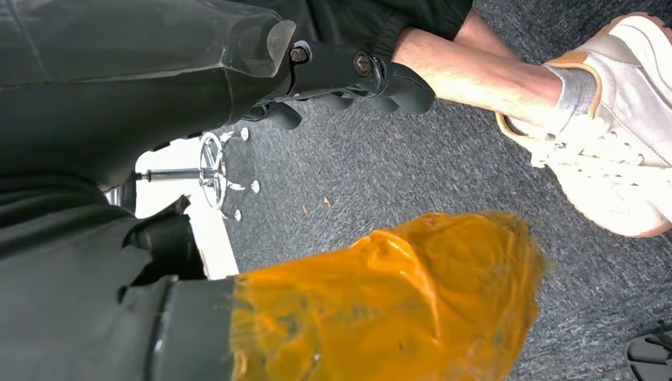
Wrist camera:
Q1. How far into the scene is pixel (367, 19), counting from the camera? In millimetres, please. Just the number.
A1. 353

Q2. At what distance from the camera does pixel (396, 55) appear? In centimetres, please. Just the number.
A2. 35.8

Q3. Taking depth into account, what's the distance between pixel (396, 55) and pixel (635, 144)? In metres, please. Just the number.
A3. 0.226

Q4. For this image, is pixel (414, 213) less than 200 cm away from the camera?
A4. yes

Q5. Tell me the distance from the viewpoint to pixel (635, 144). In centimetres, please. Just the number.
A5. 28.2

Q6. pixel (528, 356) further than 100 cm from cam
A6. no

